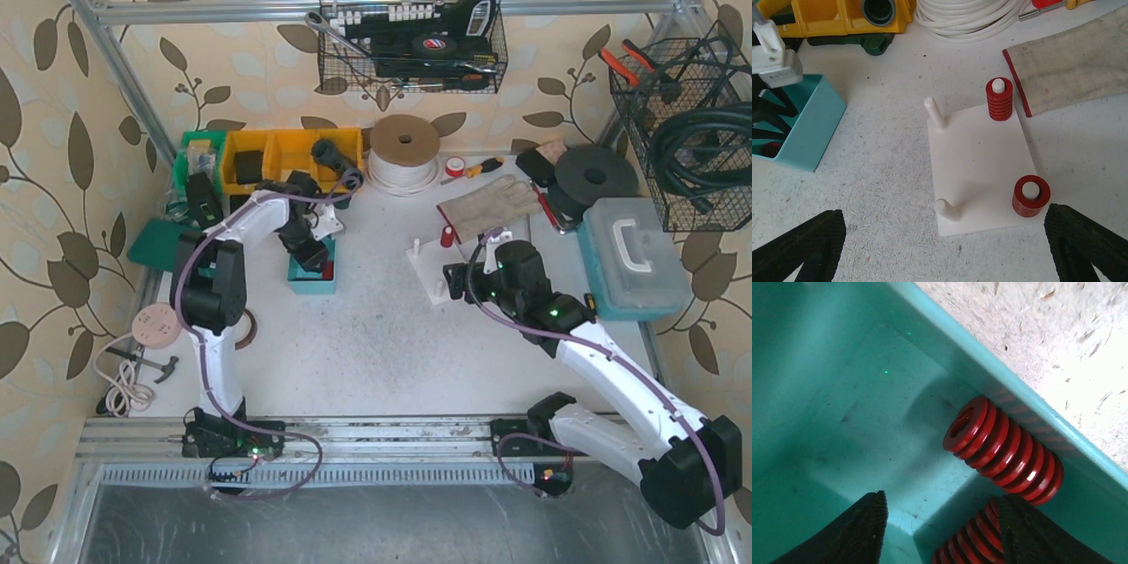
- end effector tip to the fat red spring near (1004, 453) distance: 1.3 inches
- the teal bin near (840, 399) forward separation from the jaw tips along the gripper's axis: 1.3 inches
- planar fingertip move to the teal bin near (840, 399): left by 2.0 inches / up by 1.4 inches
